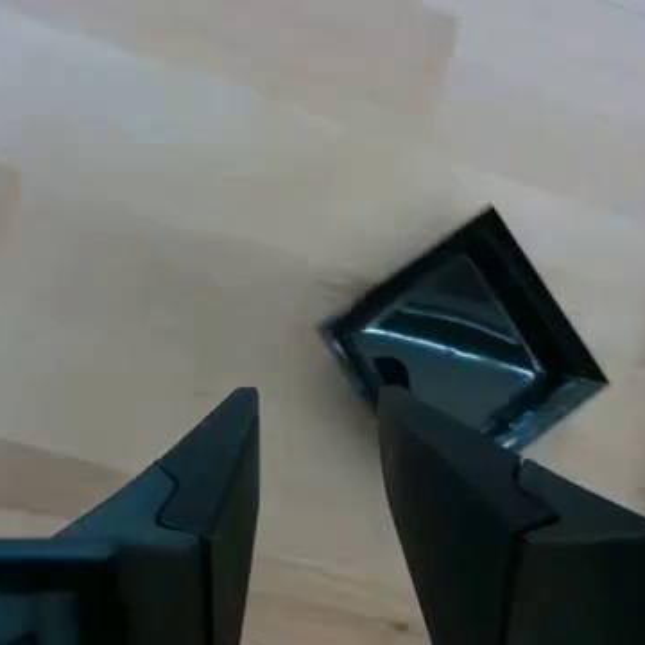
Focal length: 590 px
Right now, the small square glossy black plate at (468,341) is 77 millimetres from the gripper tips.
